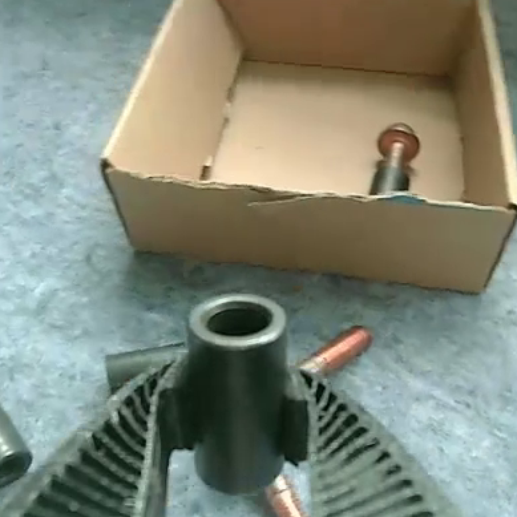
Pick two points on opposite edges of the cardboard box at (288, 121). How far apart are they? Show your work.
Physical size ≈ 15.4 cm
Edges: (128, 102), (515, 148)
Size in pixels = sqrt((515 - 128)^2 + (148 - 102)^2) = 390 px
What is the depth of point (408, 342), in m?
0.234
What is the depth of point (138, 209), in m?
0.238
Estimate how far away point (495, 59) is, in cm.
26.7
